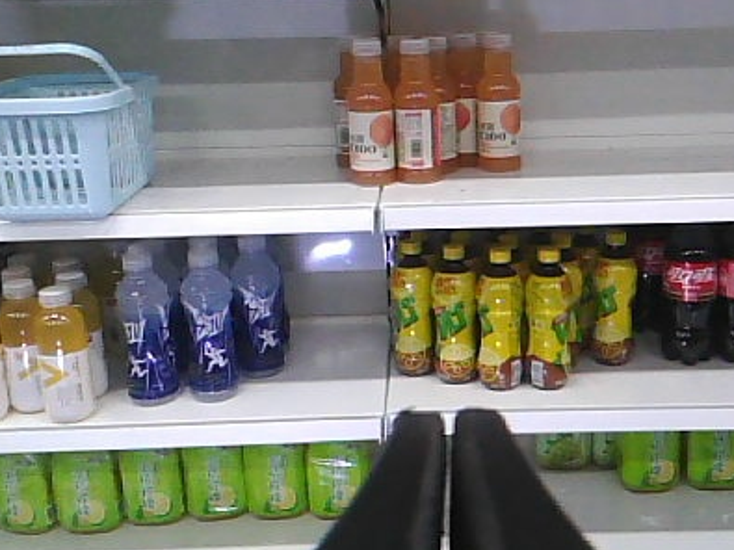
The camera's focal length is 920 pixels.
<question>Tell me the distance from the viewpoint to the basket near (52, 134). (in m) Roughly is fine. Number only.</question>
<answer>1.1</answer>
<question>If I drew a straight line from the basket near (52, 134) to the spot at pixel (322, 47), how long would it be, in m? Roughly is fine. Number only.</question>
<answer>0.5</answer>
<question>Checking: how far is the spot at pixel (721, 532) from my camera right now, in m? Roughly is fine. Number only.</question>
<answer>1.2</answer>
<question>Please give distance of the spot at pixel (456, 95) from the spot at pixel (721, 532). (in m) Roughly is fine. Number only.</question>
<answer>0.7</answer>
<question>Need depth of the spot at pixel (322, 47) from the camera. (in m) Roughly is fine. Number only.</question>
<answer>1.4</answer>
